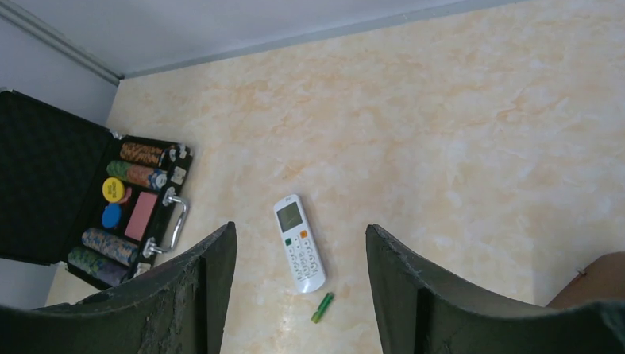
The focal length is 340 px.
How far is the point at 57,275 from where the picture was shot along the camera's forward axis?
0.733m

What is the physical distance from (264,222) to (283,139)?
0.145 m

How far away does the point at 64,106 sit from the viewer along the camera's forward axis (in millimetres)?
815

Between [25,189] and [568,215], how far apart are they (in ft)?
2.885

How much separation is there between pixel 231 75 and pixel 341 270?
453 millimetres

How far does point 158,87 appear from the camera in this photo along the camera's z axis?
802 mm

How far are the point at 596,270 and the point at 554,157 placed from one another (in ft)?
0.438

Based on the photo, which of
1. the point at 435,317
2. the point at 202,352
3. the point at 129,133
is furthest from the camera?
the point at 129,133

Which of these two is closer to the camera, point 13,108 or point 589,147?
point 589,147

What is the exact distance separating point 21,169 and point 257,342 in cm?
56.0

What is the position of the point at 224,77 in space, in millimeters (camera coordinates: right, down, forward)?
(-182, -205, 710)

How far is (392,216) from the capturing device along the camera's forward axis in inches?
18.37

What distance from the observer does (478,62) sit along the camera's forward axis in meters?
0.486

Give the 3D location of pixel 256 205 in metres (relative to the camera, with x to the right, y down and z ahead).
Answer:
(-0.094, 0.048, 0.570)

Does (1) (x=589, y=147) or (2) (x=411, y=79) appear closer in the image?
(1) (x=589, y=147)

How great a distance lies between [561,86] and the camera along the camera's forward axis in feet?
1.408

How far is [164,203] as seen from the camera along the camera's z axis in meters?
0.617

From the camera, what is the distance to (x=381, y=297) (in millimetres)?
119

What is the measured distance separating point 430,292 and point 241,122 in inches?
23.77

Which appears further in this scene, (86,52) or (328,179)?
(86,52)

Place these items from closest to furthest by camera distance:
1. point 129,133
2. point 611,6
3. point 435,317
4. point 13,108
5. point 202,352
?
point 435,317 → point 202,352 → point 611,6 → point 13,108 → point 129,133

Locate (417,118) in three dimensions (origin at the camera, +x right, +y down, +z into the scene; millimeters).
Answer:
(151, -85, 498)

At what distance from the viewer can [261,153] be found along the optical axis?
600mm
